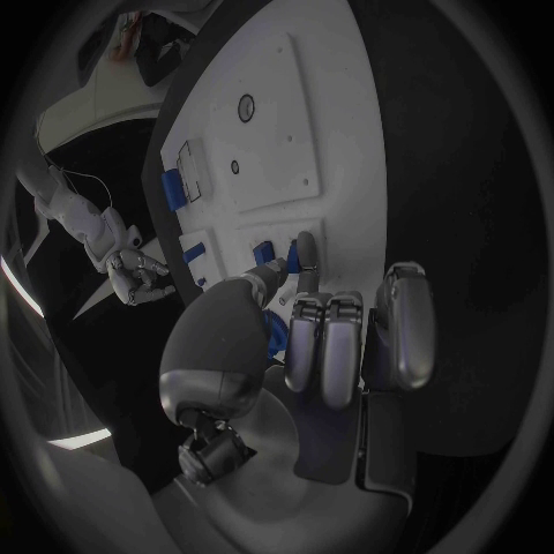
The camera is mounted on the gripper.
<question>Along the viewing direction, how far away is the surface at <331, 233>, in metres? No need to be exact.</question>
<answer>That's 0.13 m.</answer>
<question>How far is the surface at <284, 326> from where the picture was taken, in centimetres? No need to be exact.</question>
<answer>About 22 cm from the camera.</answer>
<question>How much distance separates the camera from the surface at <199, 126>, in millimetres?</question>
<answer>About 160 mm from the camera.</answer>
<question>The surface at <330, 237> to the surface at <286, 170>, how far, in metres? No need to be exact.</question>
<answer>Roughly 0.06 m.</answer>
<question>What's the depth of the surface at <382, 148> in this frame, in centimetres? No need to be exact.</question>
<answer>8 cm or so.</answer>
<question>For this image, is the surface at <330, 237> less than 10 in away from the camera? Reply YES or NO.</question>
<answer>YES</answer>
